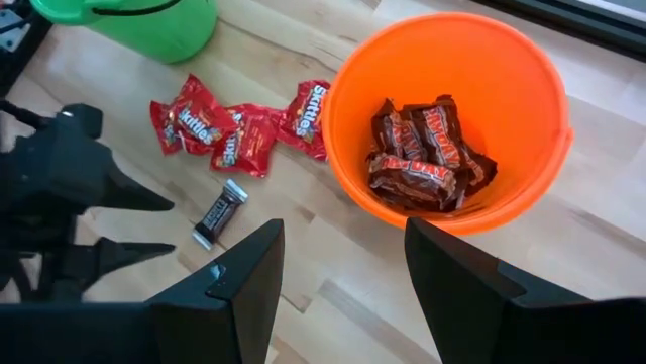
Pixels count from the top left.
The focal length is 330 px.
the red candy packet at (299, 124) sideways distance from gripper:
left: 3.5 centimetres
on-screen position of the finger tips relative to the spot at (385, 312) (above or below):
above
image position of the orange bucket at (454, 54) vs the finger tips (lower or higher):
higher
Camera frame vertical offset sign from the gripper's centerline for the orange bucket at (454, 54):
up
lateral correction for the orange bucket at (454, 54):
right
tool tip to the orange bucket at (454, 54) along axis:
16.2 centimetres
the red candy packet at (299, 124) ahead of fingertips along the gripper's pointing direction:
24.8 centimetres
